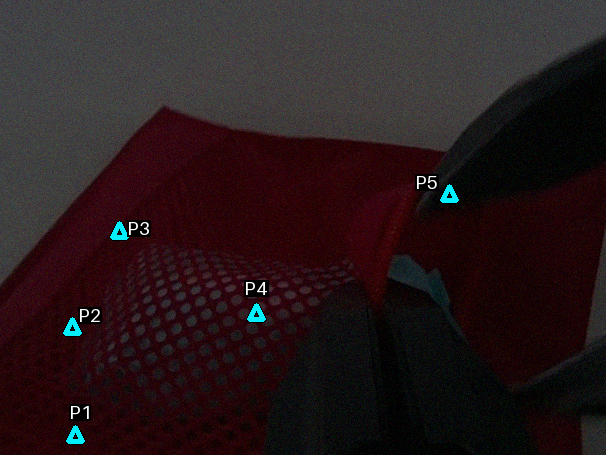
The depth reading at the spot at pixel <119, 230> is 17 centimetres.
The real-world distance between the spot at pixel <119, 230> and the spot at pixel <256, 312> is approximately 8 centimetres.
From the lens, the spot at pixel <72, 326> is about 13 centimetres away.
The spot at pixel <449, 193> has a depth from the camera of 11 centimetres.
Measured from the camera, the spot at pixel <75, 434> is 11 centimetres away.
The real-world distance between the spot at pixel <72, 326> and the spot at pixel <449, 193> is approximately 10 centimetres.
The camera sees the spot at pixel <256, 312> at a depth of 11 centimetres.
